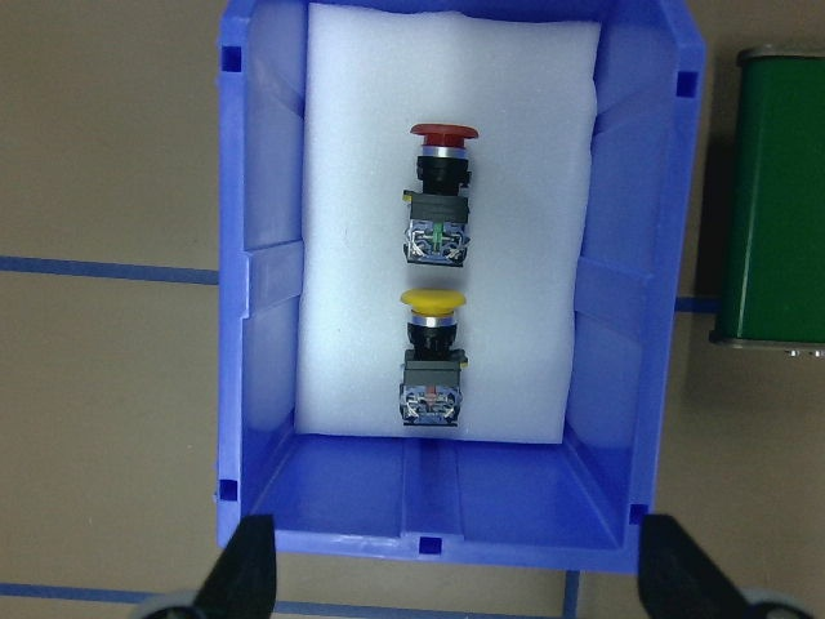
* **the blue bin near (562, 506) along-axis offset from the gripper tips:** 15.6 centimetres
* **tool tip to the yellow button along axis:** 18.8 centimetres
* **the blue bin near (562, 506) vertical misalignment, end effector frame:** Down by 6.5 centimetres
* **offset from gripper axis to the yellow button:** Left by 0.7 centimetres; up by 4.2 centimetres
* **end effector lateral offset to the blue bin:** Right by 6.5 centimetres
